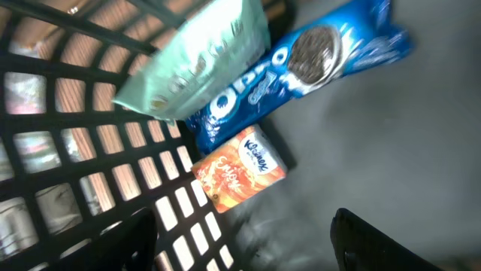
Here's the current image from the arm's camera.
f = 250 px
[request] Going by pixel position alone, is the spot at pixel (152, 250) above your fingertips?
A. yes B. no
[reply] B.
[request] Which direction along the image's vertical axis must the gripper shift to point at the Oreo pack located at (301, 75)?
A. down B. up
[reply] B.
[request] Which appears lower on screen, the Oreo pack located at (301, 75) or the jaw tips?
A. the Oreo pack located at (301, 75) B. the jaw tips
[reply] B.
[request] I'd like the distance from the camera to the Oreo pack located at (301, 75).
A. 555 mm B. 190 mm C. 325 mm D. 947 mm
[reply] B.
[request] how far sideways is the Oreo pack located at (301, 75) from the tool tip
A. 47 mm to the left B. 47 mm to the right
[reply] B.
